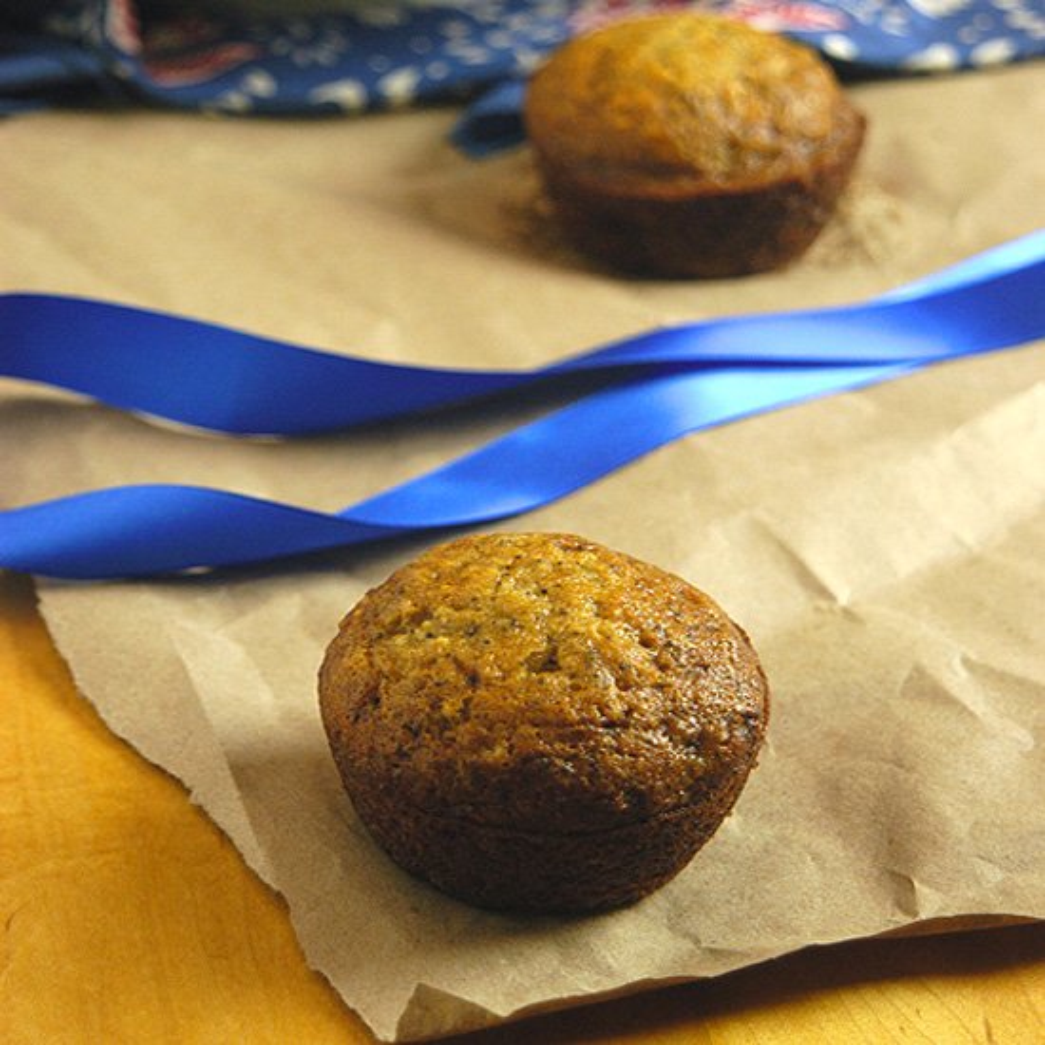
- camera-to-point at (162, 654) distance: 480 millimeters
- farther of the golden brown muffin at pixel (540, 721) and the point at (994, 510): the point at (994, 510)
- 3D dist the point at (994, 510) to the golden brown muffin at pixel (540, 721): 156 millimeters
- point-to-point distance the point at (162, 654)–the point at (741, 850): 115 millimeters
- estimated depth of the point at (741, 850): 435 millimeters
